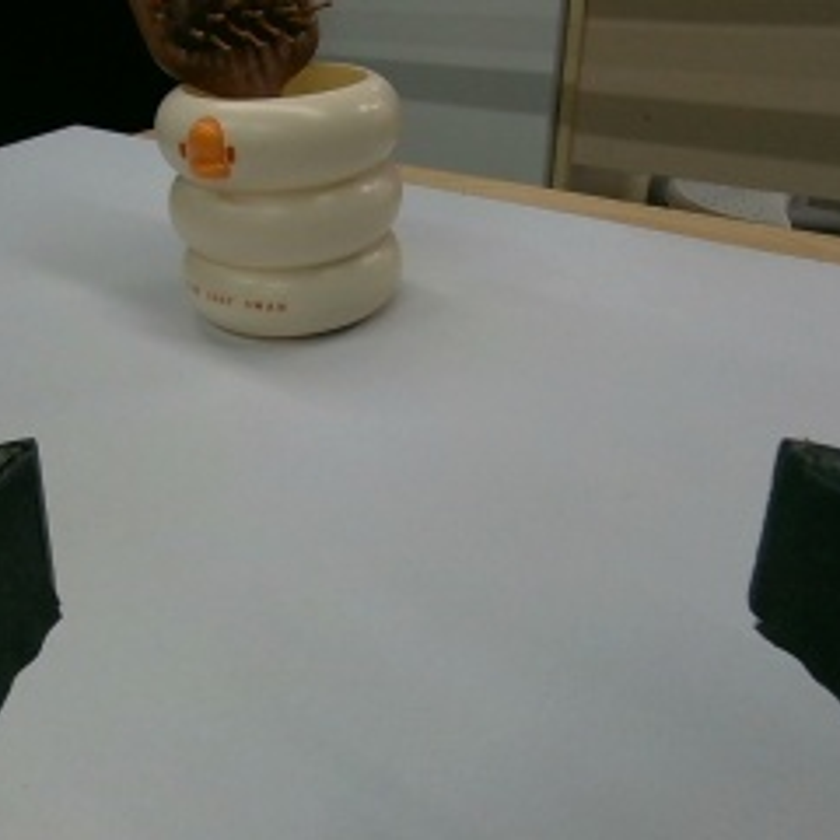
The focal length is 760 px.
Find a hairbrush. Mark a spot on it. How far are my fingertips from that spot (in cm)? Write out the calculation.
Where the fingertips would meet: at (390, 478), depth ~ 11.2 cm
Hairbrush: at (232, 43), depth ~ 30.6 cm
Ahead = object depth - fingertip depth = 30.6 - 11.2 = 19.4 cm
Right of the fingertips ~ -4.8 cm
Down from the fingertips ~ -16.1 cm
Total distance = sqrt(ahead**2 + right**2 + down**2) = sqrt(19.4**2 + (-4.8)**2 + (-16.1)**2) = 25.7 cm
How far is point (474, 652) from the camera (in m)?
0.193
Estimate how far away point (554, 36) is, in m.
1.361
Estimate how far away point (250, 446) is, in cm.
27.3
